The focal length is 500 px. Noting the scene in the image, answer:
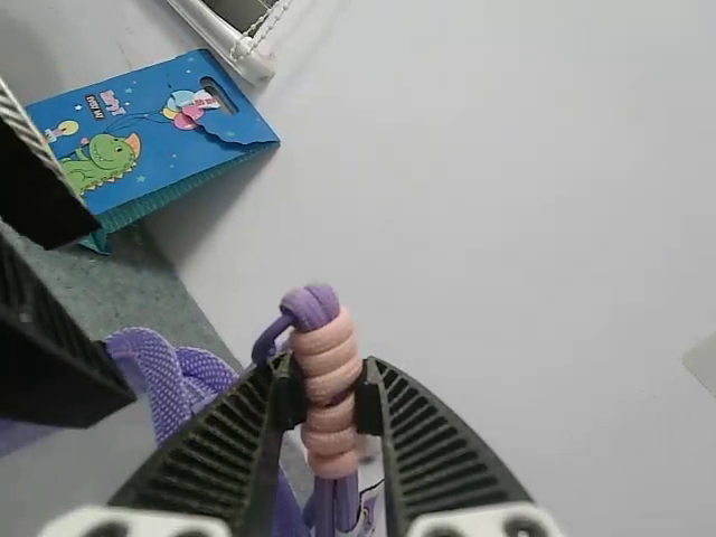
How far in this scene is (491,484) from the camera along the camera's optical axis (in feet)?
0.266

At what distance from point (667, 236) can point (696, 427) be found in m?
0.157

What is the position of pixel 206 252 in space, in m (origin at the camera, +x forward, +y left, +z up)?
(0.632, 0.203, 0.021)

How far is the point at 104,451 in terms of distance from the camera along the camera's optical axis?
382mm

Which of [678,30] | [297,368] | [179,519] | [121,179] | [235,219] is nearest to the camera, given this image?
[179,519]

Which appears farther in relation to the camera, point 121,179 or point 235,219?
point 235,219

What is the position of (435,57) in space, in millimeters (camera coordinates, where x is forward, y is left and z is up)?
(524, -69, 219)

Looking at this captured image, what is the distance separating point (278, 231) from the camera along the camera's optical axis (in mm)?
590

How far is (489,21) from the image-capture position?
503mm

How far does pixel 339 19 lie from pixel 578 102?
0.284m

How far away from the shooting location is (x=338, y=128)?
56.7cm

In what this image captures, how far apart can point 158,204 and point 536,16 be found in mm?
434

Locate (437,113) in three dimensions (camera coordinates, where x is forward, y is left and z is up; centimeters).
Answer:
(51.8, -7.1, 16.0)

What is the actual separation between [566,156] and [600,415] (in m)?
0.232

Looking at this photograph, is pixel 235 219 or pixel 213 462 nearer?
pixel 213 462

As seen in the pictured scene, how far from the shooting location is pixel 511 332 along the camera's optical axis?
0.471 m

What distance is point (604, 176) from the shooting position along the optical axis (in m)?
0.449

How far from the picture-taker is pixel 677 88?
43.1 cm

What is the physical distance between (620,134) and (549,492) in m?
0.322

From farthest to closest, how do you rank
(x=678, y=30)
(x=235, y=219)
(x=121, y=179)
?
(x=235, y=219) > (x=121, y=179) > (x=678, y=30)

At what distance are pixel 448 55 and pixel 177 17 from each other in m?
0.407

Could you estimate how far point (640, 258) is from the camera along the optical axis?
17.02 inches
